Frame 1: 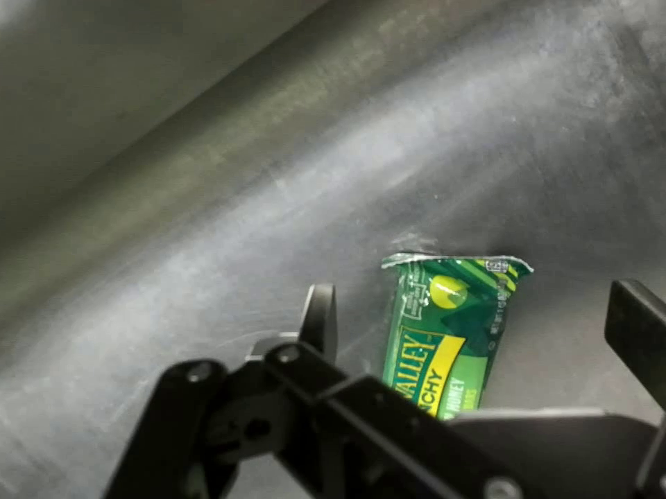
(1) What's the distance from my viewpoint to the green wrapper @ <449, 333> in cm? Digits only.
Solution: 19
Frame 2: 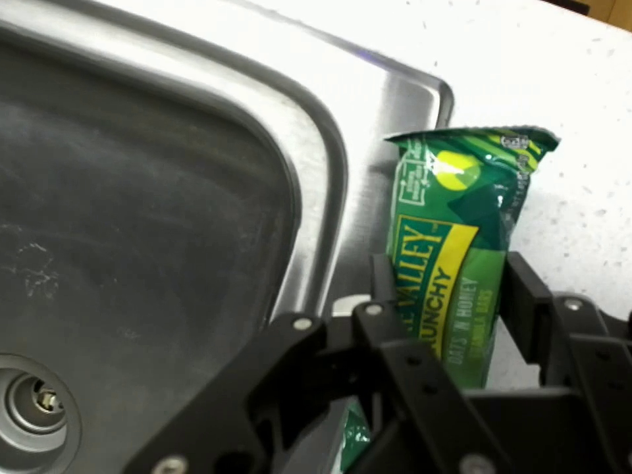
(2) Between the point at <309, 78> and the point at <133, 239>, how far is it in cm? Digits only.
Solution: 21
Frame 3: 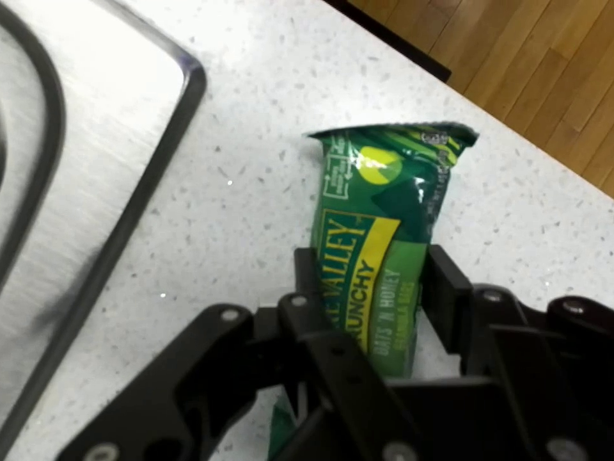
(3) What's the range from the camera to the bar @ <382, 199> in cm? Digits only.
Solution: 15
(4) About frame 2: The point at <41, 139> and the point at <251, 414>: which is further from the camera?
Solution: point at <41, 139>
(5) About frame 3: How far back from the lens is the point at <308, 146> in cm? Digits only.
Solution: 18
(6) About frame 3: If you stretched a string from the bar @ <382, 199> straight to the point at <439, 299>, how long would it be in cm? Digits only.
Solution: 4
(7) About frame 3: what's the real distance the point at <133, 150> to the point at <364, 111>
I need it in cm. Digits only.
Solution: 9
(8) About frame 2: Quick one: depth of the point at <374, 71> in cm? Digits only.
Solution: 20
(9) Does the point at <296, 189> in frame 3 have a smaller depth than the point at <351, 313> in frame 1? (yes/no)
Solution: Yes
